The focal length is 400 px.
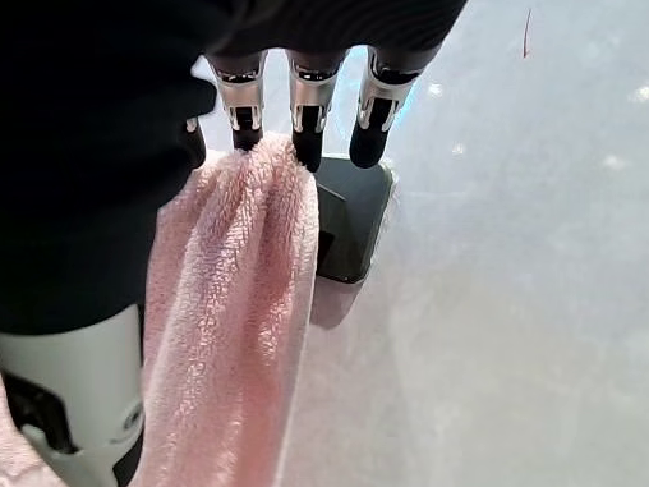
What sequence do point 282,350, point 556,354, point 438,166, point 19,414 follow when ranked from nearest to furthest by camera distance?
point 19,414
point 282,350
point 556,354
point 438,166

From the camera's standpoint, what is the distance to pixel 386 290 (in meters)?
0.246

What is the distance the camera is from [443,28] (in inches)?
4.35

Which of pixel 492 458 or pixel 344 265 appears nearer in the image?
pixel 492 458

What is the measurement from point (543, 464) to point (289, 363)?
0.447 feet

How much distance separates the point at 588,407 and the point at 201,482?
17.8 centimetres

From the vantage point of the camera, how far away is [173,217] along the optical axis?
18.9 centimetres

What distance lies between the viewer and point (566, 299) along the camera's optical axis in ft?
0.691

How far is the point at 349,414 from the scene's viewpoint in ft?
0.785

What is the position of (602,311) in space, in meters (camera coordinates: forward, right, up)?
(0.204, 0.129, -0.032)

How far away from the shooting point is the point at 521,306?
0.217 m

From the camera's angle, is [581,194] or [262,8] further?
[581,194]

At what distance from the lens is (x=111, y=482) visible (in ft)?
0.273

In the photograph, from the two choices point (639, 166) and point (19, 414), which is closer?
point (19, 414)

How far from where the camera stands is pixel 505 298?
0.725ft

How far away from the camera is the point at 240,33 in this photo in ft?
0.344

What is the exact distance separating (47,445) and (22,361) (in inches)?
0.89

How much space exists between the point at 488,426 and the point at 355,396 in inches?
2.78

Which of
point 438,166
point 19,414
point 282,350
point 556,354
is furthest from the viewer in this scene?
point 438,166

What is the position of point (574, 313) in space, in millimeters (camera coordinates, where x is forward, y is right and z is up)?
(208, 119, -34)

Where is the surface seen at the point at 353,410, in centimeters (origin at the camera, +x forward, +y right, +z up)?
(23.9, 1.7, -10.0)

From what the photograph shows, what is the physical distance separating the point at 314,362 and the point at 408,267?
0.273 feet

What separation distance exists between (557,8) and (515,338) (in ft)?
0.581
